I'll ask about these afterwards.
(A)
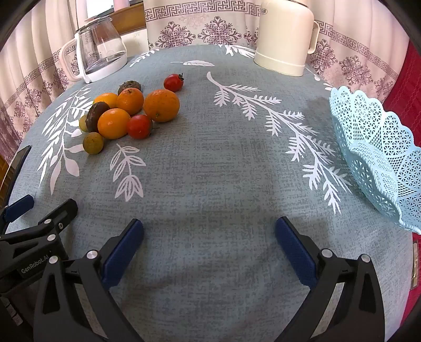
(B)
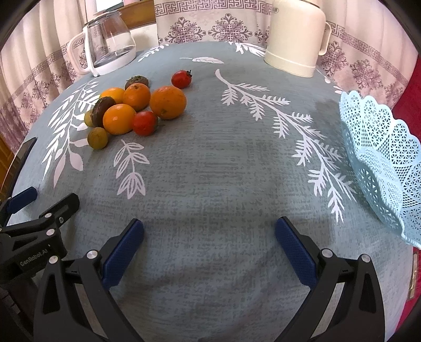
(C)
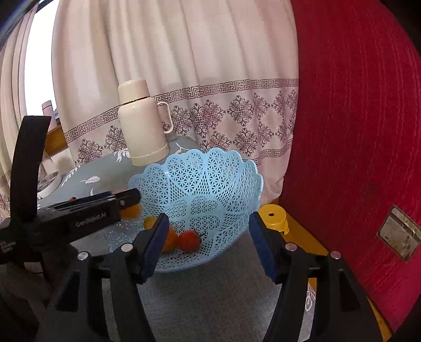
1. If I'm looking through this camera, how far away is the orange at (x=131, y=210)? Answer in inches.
6.5
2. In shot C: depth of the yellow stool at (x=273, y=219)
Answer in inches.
35.7
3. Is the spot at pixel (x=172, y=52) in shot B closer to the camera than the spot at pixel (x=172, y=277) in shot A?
no
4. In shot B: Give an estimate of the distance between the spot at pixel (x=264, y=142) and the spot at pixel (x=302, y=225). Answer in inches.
3.4
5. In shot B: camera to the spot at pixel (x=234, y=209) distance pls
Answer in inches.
4.5
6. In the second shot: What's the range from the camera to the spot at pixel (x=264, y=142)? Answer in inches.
5.9
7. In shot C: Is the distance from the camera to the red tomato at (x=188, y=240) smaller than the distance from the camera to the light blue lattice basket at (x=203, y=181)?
yes
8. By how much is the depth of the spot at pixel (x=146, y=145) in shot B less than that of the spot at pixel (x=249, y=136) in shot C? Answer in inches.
24.2
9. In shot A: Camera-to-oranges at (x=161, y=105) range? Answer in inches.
6.1
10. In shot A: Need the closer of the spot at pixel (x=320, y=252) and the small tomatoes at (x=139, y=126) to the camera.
spot at pixel (x=320, y=252)
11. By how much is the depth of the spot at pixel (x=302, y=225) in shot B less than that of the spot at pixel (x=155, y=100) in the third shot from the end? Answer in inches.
1.9
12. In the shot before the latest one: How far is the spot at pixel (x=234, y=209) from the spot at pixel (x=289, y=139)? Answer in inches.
3.8
